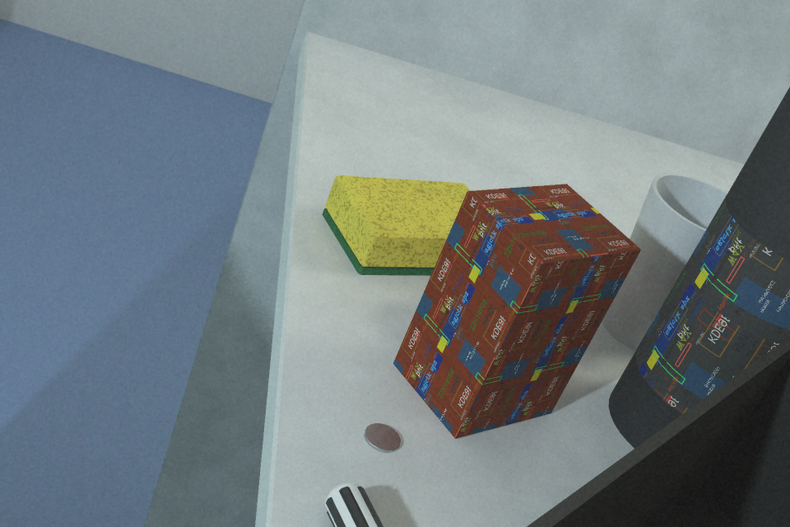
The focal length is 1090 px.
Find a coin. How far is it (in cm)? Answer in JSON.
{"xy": [382, 437], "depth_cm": 59.0}
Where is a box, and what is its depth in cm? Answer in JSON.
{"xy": [512, 305], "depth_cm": 56.6}
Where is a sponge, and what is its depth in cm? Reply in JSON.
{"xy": [392, 222], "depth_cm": 71.7}
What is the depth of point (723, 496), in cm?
63.2
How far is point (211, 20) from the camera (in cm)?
286.9
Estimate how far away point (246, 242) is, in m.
1.15
